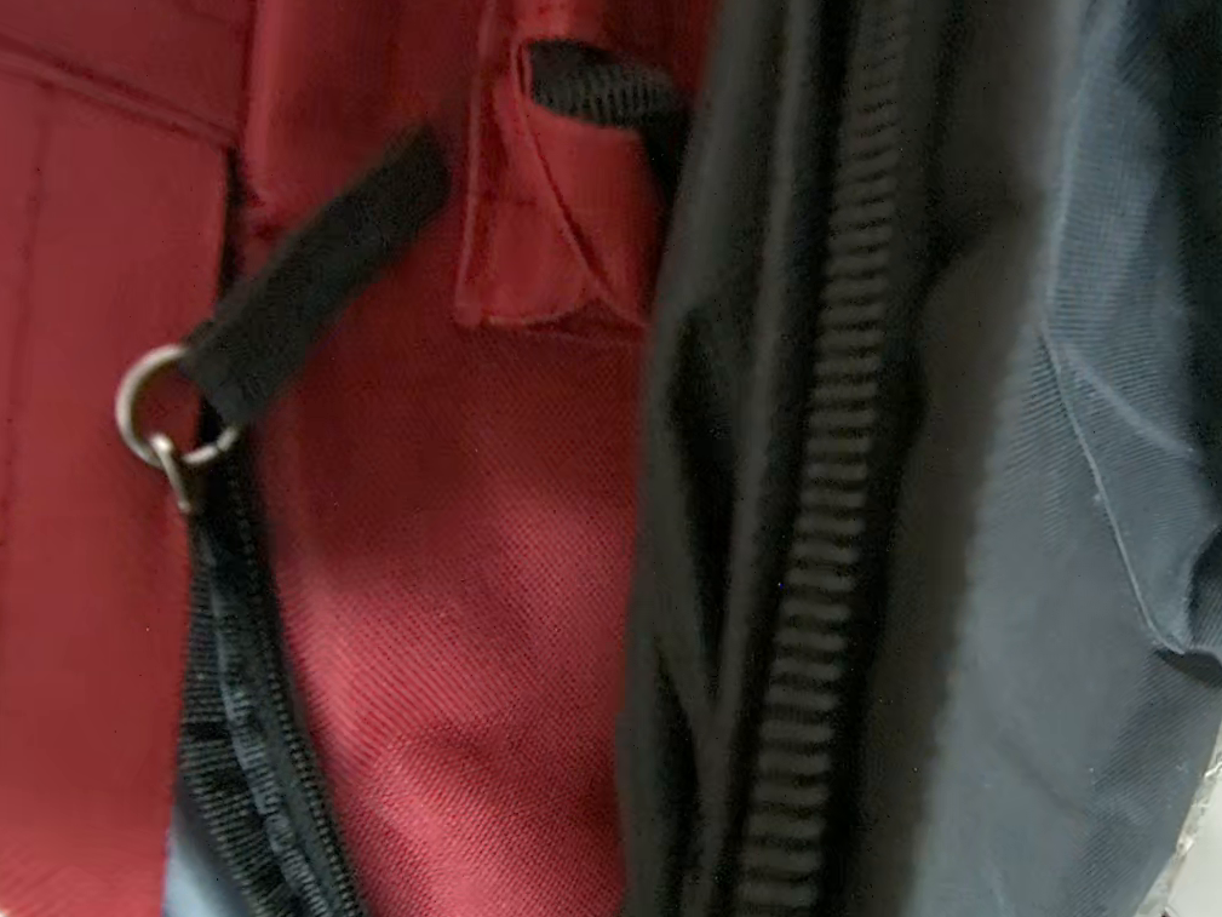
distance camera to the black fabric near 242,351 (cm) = 9.1
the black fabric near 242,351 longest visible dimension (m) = 0.042
